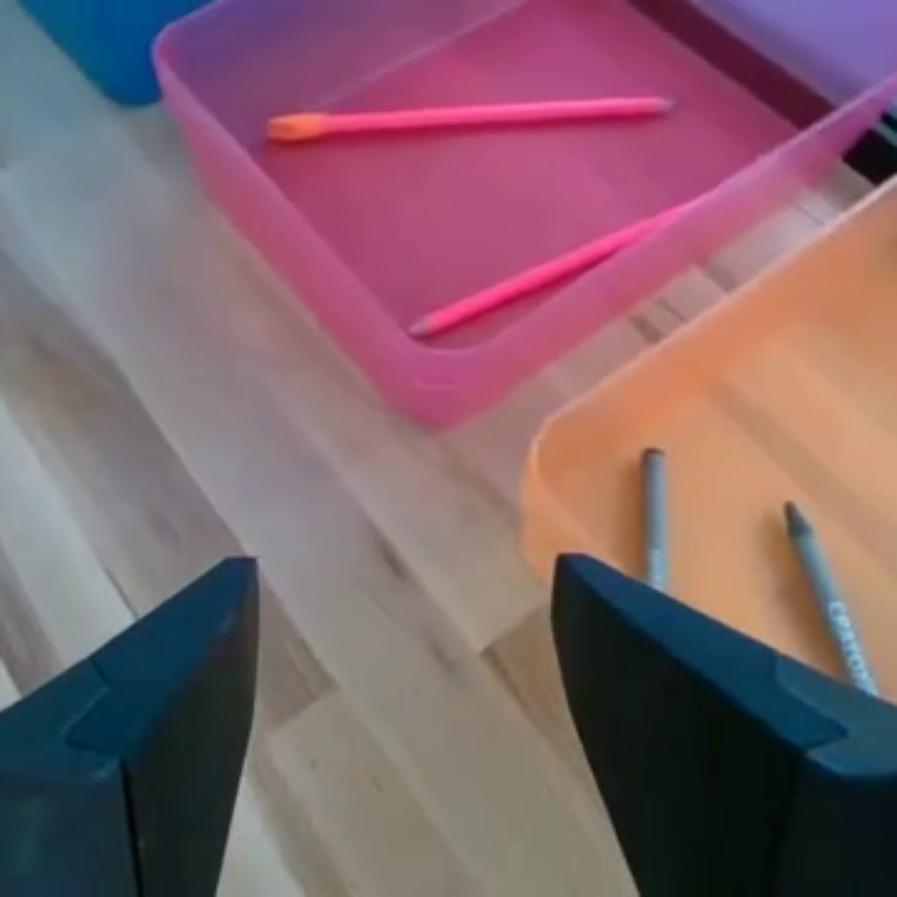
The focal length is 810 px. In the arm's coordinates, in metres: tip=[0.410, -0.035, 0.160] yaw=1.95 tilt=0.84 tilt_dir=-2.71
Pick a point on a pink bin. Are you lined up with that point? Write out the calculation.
Pink bin: pixel (526, 185)
Spot straight below the gripper: (400, 752)
Gap right in the picture ≈ 0.063 m
Gap up in the picture ≈ 0.241 m
Picture right, in the arm's axes = (cos(yaw), sin(yaw)) = (cos(1.95), sin(1.95)) = (-0.370, 0.929)
Picture up, in the arm's axes = (-sin(yaw), cos(yaw)) = (-0.929, -0.370)
Move = gap right × picture right + gap up × picture up = 0.063 × (-0.370, 0.929) + 0.241 × (-0.929, -0.370) = (-0.247, -0.031) m
Goal = tip + move = (0.410, -0.035) + (-0.247, -0.031) = (0.163, -0.066) m
Length of the move = √((-0.247)² + (-0.031)²) = 0.249 m
Lined up (within 0.02 m)? 0.249 ≥ 0.02, so no
